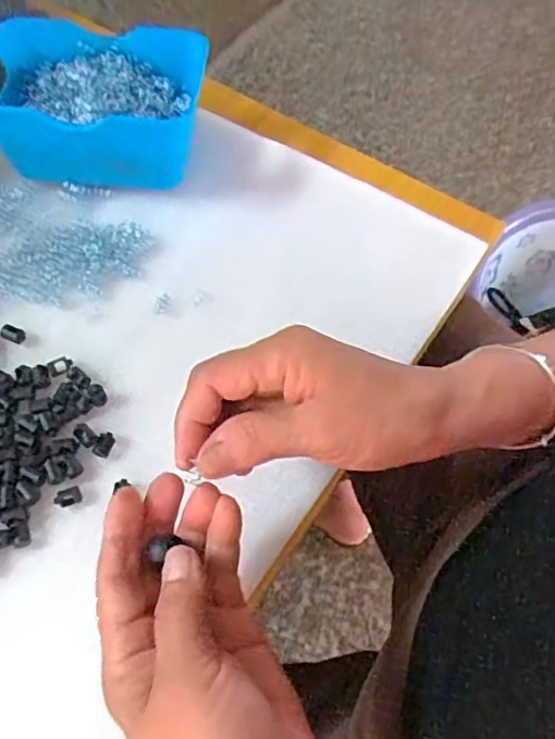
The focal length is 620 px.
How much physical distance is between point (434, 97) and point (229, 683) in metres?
1.21

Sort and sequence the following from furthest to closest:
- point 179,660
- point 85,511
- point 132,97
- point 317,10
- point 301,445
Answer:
point 317,10 → point 132,97 → point 85,511 → point 301,445 → point 179,660

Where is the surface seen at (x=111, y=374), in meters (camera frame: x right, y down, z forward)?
(-0.104, 0.003, 0.384)

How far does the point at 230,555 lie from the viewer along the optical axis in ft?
0.91

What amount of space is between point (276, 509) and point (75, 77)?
1.065 feet

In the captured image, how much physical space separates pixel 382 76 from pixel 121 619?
46.93 inches

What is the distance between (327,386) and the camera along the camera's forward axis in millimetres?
269

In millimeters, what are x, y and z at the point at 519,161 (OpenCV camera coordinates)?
(440, -378, 1141)

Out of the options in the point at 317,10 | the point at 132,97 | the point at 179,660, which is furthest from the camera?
the point at 317,10

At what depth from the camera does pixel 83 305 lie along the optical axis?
40.7 centimetres

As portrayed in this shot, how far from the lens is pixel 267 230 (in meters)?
0.43

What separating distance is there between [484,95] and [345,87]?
26.8 centimetres

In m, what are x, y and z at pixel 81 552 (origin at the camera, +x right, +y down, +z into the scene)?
(-0.110, 0.102, 0.338)

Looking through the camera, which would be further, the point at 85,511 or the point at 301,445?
the point at 85,511

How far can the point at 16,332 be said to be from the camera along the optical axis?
0.39m

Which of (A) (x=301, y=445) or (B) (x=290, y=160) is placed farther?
(B) (x=290, y=160)

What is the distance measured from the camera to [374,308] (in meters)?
0.42

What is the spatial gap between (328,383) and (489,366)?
0.09 metres

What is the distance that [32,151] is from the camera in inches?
16.60

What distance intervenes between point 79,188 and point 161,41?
4.69 inches

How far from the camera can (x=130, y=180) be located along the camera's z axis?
1.437 feet

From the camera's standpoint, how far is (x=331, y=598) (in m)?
0.80

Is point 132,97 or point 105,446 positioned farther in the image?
point 132,97
